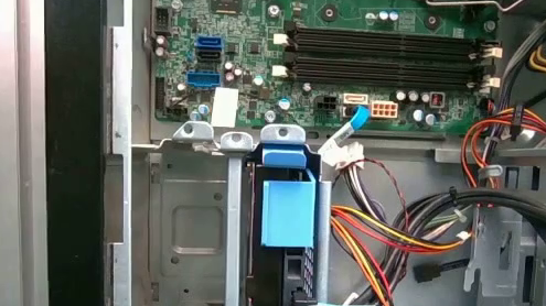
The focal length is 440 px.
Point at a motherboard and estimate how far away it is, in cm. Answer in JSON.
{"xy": [300, 26], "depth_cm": 30.3}
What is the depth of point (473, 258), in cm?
28.5
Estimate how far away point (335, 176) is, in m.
0.321
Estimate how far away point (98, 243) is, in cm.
15.0
